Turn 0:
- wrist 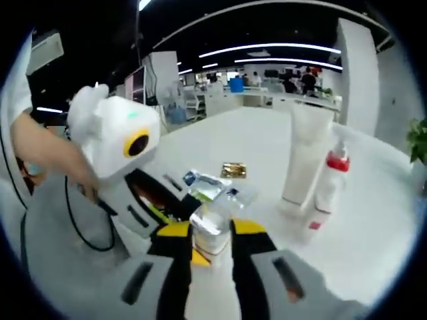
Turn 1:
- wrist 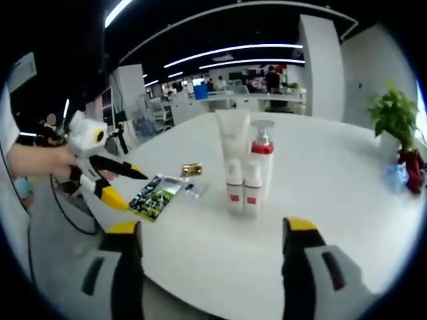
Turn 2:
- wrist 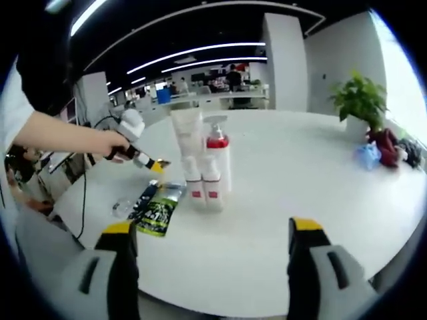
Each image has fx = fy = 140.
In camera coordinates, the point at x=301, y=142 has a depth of 47.4 centimetres.
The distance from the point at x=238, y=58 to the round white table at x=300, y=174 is 560.6 centimetres.
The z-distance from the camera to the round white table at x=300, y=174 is 32.1 centimetres.
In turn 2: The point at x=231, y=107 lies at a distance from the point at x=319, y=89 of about 216.9 centimetres.
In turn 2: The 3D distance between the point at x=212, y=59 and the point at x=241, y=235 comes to 577.9 centimetres.
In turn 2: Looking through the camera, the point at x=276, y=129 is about 61.9 centimetres away.
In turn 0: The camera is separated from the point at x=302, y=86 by 292.9 centimetres.
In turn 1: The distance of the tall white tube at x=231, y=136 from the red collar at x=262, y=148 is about 5.7 centimetres.
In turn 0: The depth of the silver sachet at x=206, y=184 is 32.3 centimetres.
